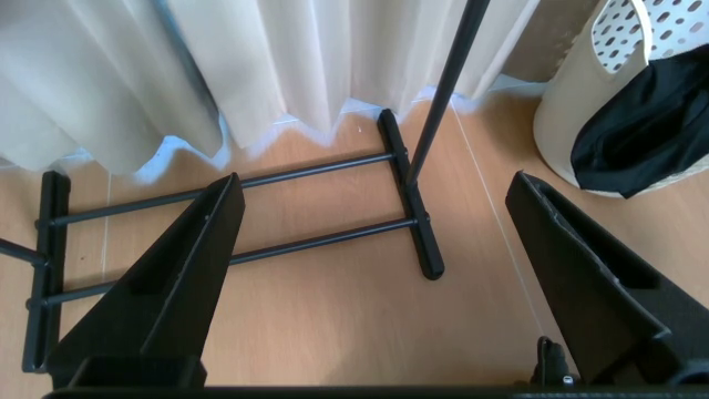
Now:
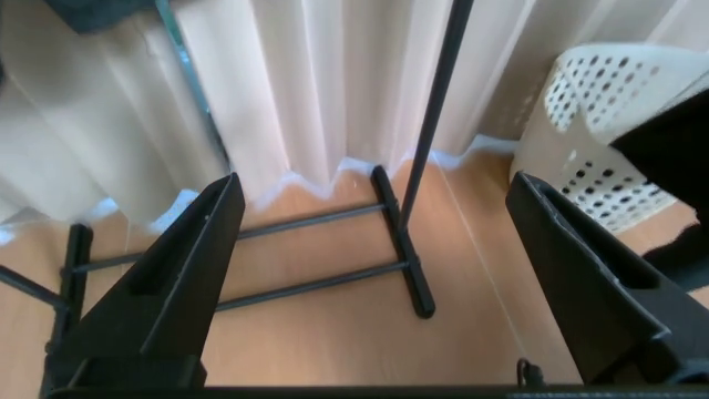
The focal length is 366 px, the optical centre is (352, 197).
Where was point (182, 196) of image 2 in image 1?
[167, 142]
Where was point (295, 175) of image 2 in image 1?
[292, 119]
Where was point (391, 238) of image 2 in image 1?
[398, 192]
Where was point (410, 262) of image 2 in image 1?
[418, 219]
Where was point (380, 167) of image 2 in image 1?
[389, 112]
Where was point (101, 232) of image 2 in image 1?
[78, 180]
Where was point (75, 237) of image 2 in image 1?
[50, 187]
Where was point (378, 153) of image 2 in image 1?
[387, 95]
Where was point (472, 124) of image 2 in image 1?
[495, 66]
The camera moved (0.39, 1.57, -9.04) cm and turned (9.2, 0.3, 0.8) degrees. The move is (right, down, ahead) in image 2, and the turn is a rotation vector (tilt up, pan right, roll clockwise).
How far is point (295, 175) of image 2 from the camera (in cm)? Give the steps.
Same point in image 1: (292, 119)
Lens distortion: small
Without the rotation = (292, 119) rotated by (-9.2, -0.3, -0.8) degrees = (291, 180)
Parallax in y = 180 - 175 = 5 px, too small to triangulate
Depth ~ 97.0 cm
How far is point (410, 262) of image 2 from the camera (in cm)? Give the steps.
Same point in image 1: (418, 219)
Lens distortion: small
Without the rotation = (418, 219) rotated by (-9.2, -0.3, -0.8) degrees = (418, 278)
Parallax in y = 278 - 262 = 16 px
Pixels from centre = 278 - 197 = 81 px
Depth = (focal length * move down - pixels from centre * move ahead) / parallax = (366 * 1.57 - 81 * (-9.04)) / 16 = (574.62 - (-732.24)) / 16 = 1306.86 / 16 = 81.7 cm
